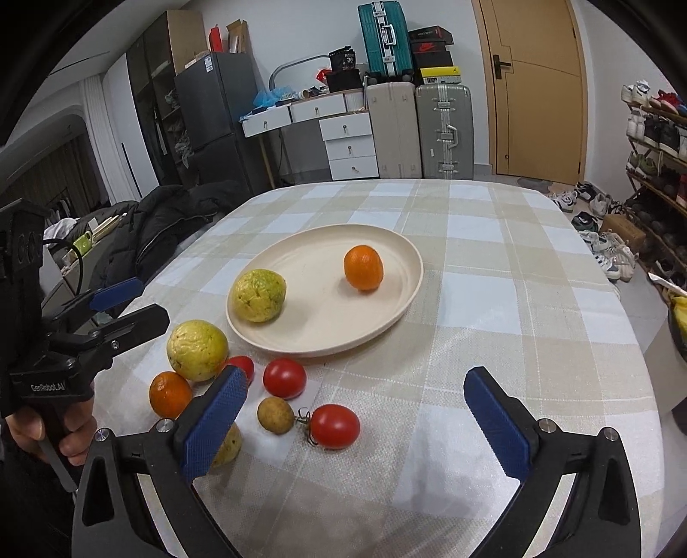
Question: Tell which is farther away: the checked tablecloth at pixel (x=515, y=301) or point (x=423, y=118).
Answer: point (x=423, y=118)

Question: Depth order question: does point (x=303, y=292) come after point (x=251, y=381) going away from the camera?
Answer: yes

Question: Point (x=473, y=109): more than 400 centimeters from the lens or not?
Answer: no

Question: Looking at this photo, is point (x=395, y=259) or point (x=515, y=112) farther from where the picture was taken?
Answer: point (x=515, y=112)

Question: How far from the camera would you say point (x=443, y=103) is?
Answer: 129.2 centimeters

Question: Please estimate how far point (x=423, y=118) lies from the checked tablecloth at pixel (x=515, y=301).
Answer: 173.1 centimeters

